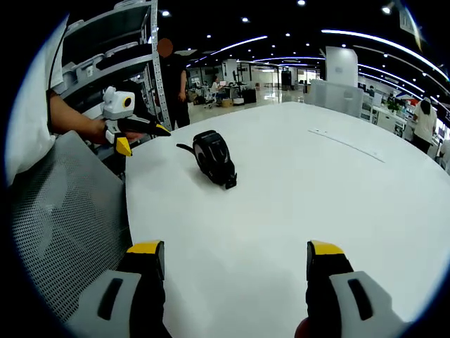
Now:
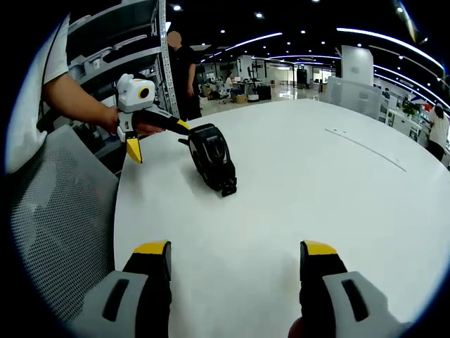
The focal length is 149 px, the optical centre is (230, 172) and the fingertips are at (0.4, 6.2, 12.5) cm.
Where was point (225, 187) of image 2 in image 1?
[228, 181]
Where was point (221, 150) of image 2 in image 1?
[224, 151]
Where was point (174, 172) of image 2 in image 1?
[179, 171]
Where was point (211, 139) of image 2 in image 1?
[216, 143]
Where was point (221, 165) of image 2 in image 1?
[223, 164]
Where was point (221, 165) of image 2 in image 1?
[223, 163]
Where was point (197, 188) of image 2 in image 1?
[201, 183]
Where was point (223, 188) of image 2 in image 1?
[226, 182]
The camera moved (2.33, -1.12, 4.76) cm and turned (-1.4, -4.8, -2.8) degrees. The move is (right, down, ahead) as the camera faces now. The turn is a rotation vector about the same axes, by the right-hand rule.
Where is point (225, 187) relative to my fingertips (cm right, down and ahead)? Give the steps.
Same point in image 1: (228, 181)
Lens distortion: small
Corrected for the turn = (228, 181) rotated by (1.4, 4.8, 2.8) degrees = (240, 178)
Disparity in x = 240 - 225 = 15 px
Pixels from centre = 240 - 230 = 10 px
Depth = (focal length * move right - pixels from centre * move ahead) / disparity = (149 * 2.33 - 10 * 4.76) / 15 = (347.17 - 47.6) / 15 = 299.57 / 15 = 20.0 cm
Right of the camera = (x - centre x) * depth / focal length = (225 - 230) * 20.0 / 149 = -0.7 cm
Down from the camera = (y - centre y) * depth / focal length = (187 - 172) * 20.0 / 149 = 2.0 cm
Offset = (right, down, depth) - fingertips = (-0.7, 2.0, 20.0) - (0.4, 6.2, 12.5) = (-1.1, -4.2, 7.5) cm
Between the fingers? no
